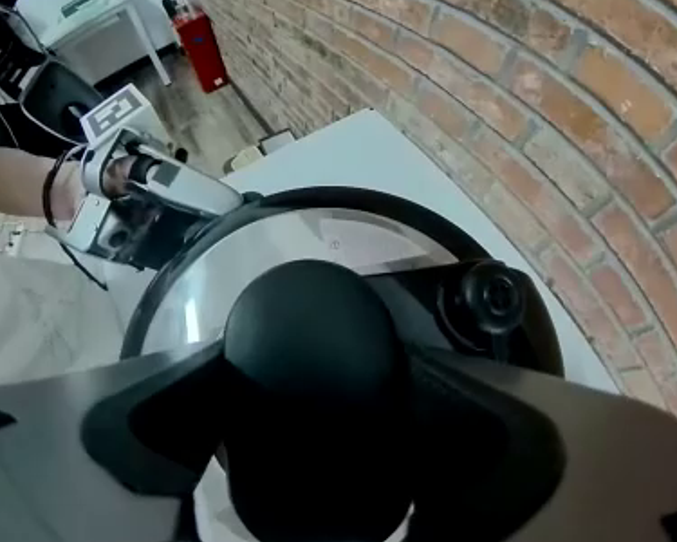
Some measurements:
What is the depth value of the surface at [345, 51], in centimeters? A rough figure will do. Approximately 43 centimeters.
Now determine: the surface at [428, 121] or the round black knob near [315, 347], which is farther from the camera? The surface at [428, 121] sits farther back.
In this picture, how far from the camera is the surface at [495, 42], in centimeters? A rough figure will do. Depth: 22 centimeters.
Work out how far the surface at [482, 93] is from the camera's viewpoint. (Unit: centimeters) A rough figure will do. That's 28 centimeters.
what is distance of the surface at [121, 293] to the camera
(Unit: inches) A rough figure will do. 14 inches from the camera.
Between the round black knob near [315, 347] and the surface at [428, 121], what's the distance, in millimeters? Approximately 423 millimeters.
